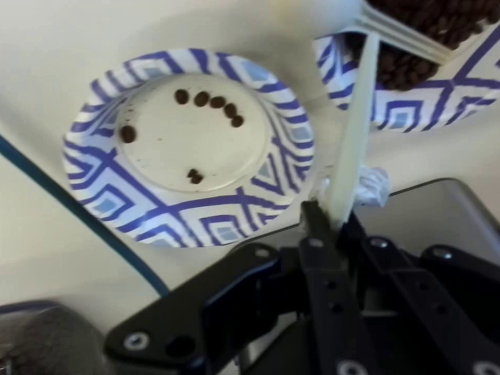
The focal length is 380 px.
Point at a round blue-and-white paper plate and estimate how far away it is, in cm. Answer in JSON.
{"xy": [176, 211], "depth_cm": 28.5}
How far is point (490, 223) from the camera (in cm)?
30.3
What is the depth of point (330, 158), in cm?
30.0
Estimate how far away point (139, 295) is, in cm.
38.8
